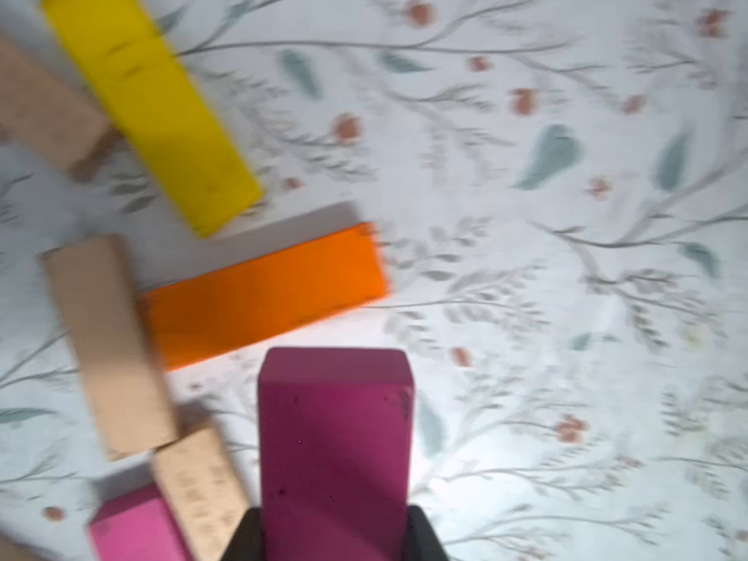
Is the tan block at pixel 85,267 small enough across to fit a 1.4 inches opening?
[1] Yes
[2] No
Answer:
[1]
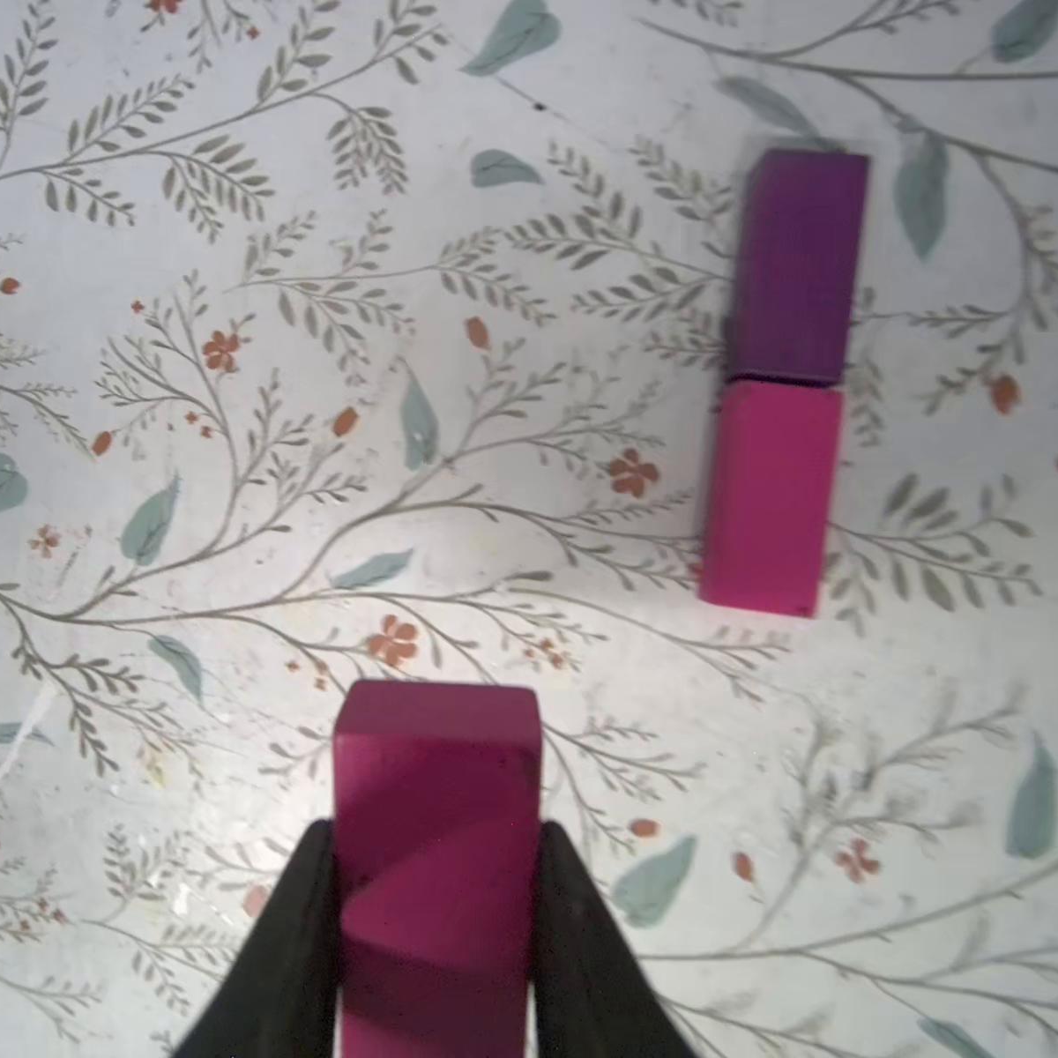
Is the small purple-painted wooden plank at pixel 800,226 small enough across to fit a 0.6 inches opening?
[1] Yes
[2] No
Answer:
[2]
